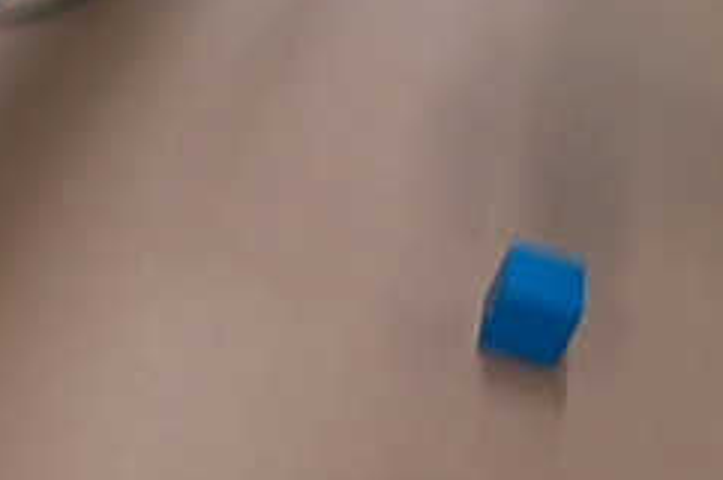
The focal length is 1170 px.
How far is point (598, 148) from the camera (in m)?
0.934
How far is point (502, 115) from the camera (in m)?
0.944
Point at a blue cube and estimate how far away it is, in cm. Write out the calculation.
Location: (535, 304)
Edges: (519, 361), (550, 251)
Size in the image = sqrt((550 - 519)**2 + (361 - 251)**2) = 114 px
Real size ~ 7.1 cm
Depth = focal length * real size / size in the image = 1170 * 7.1 / 114 = 72.9 cm
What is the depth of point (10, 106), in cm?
82.4
